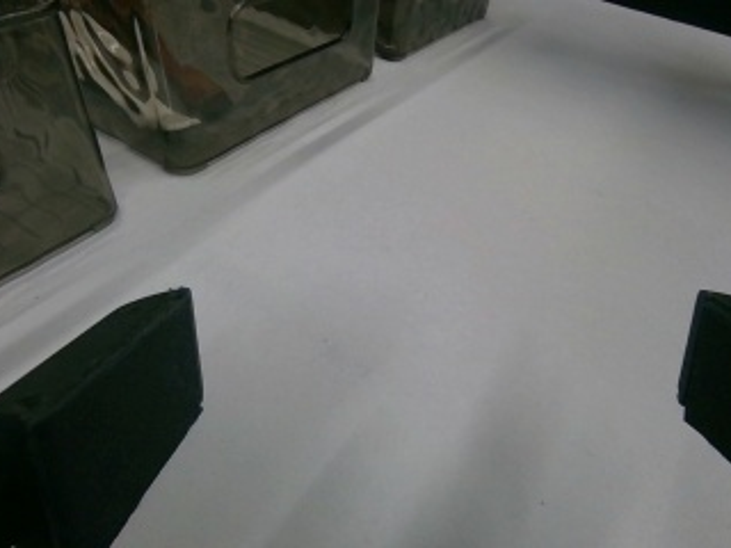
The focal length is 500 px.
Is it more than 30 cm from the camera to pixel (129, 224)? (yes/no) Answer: No.
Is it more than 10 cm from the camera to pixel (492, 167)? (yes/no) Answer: Yes.
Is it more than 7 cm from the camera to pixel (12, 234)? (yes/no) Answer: Yes.
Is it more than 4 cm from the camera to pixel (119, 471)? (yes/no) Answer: Yes.
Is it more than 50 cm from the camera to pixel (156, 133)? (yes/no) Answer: No.
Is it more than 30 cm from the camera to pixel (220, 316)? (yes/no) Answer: No.
